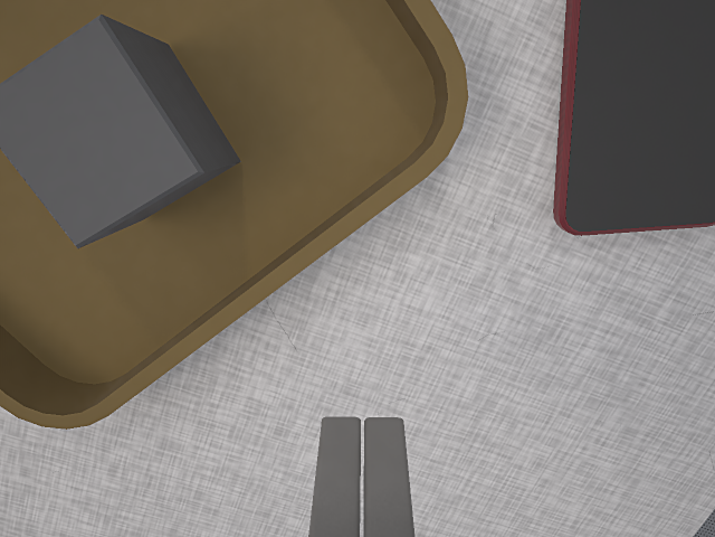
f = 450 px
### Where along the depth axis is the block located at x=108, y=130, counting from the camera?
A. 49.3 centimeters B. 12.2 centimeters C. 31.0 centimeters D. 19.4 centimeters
B.

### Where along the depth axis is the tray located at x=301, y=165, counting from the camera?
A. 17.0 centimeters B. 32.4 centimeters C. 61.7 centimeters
A.

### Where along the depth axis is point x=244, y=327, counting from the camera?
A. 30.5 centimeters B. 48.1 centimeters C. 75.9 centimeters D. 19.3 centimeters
D.

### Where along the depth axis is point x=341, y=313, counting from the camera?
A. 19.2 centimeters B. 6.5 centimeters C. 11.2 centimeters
A.

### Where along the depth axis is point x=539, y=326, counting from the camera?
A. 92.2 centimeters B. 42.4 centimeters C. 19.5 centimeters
C.

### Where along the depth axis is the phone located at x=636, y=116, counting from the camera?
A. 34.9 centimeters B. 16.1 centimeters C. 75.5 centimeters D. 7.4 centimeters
B.

